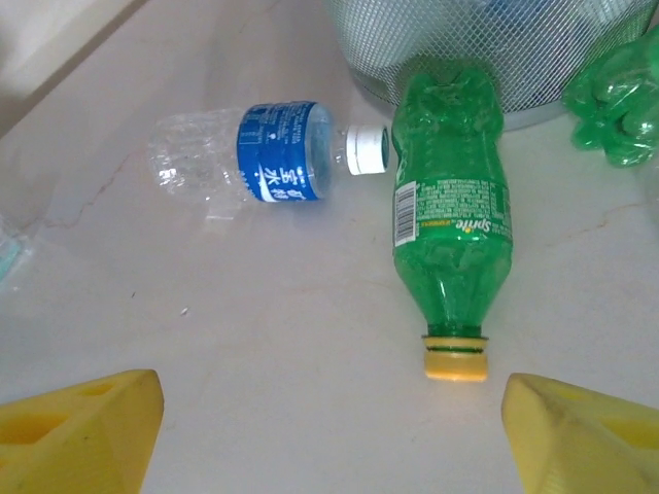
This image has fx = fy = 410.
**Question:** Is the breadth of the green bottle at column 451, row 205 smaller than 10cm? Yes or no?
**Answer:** Yes.

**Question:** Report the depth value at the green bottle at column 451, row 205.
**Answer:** Looks like 19.0cm.

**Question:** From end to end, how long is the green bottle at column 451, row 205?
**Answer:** Best guess, 15.0cm.

